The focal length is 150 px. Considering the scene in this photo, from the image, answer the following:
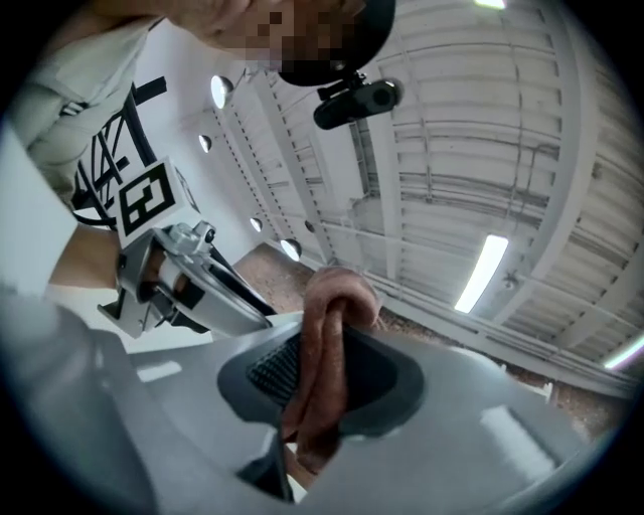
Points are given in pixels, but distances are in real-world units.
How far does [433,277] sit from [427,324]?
844mm

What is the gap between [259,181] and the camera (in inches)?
164.19

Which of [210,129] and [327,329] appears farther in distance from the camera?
[210,129]

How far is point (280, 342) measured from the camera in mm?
73

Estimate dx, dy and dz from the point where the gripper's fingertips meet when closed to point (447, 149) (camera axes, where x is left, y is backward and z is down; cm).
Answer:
(-128.4, -102.9, -110.4)

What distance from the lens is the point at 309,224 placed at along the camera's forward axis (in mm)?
3036

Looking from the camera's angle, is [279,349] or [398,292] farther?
[398,292]

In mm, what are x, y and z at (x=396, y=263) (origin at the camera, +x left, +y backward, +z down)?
(-1236, -2425, 212)

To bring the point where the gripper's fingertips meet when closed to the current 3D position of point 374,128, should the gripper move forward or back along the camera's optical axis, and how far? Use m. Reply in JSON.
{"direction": "forward", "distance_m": 1.188}

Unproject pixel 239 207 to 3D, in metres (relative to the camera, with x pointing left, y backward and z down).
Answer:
(3.259, -5.325, -1.661)

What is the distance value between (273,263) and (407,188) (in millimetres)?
4681

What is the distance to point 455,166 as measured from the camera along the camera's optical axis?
118.1cm

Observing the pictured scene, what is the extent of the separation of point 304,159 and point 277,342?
125.06 inches

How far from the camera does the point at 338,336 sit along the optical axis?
86mm

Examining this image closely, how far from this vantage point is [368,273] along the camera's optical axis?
2.94 m

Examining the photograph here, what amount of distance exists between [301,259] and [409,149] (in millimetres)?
4039

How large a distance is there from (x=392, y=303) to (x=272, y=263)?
4106mm

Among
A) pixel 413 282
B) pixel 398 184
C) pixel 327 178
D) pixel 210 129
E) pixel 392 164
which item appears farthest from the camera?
pixel 210 129

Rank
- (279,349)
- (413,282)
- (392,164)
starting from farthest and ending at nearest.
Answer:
(413,282) > (392,164) > (279,349)

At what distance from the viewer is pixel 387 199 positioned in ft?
5.79

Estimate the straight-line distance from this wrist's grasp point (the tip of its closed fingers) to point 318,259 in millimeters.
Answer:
4543

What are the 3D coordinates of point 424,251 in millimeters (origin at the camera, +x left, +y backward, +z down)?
(-1586, -2155, 23)

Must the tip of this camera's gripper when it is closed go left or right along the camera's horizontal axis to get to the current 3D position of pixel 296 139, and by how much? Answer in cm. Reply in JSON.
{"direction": "left", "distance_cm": 51.0}

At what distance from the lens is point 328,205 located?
3.11 metres

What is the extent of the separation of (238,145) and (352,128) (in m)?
3.60

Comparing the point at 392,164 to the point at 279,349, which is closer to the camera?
the point at 279,349

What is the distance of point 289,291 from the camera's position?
12.949ft
